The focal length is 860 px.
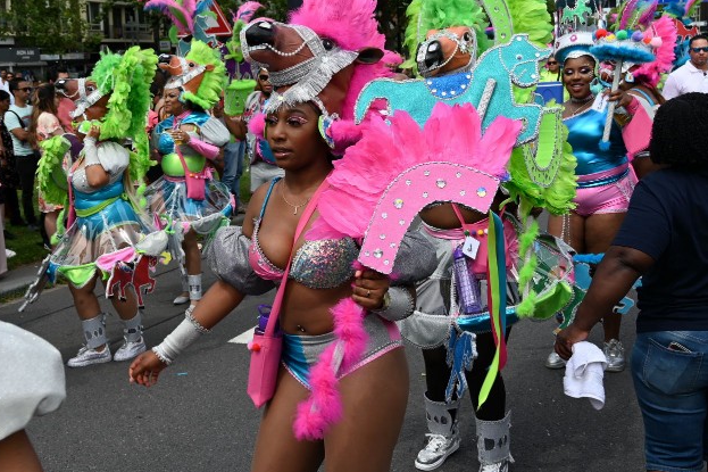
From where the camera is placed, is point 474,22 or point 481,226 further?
point 474,22

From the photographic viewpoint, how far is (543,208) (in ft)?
14.0

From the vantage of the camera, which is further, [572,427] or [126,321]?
[126,321]

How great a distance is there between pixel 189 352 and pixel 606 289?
393 cm

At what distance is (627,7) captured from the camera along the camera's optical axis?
684 cm

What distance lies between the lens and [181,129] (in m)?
7.22

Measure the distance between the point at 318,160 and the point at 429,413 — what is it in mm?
1923

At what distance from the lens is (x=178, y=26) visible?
9.09 m

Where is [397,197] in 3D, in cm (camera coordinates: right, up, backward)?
(13, 12, -257)

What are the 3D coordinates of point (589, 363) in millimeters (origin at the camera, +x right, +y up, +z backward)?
(745, -402, -2857)

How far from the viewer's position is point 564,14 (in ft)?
20.3

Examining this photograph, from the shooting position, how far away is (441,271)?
3.79 m

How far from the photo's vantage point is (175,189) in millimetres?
7332

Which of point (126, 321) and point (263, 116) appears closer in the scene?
point (263, 116)

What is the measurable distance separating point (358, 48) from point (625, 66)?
3.21m

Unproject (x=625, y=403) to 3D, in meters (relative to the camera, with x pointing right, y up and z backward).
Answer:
(1.56, -0.96, -5.22)

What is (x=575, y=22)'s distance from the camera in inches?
241

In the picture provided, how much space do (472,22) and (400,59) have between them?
32.8 inches

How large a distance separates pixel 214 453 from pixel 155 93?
18.5 ft

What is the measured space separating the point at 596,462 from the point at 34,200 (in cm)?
836

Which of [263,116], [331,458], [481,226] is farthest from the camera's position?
[481,226]

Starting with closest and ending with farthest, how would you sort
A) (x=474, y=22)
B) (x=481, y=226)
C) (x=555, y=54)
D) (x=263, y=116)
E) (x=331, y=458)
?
1. (x=331, y=458)
2. (x=263, y=116)
3. (x=481, y=226)
4. (x=474, y=22)
5. (x=555, y=54)

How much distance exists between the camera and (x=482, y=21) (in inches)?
183
